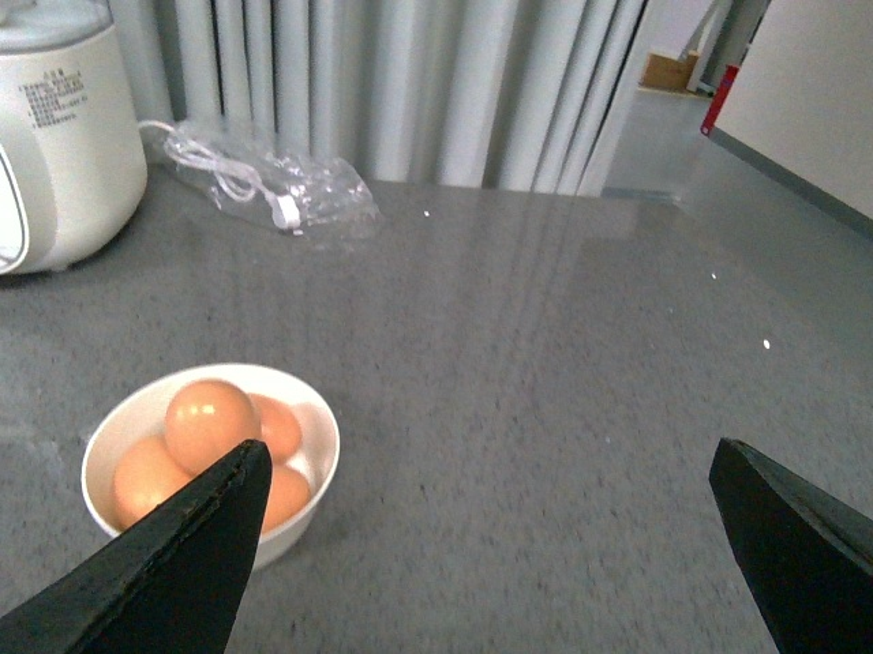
Would the gripper have to move left or right to meet the white bowl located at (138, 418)? left
Is the top egg located at (210, 418) sitting left or right of the fingertips? left
Along the approach vector, what's the offset from the TCP to the top egg located at (210, 418) in centimetres? 11.7 centimetres
Forward distance along the gripper's axis, fingertips to the white bowl in centimetres? 14.8 centimetres
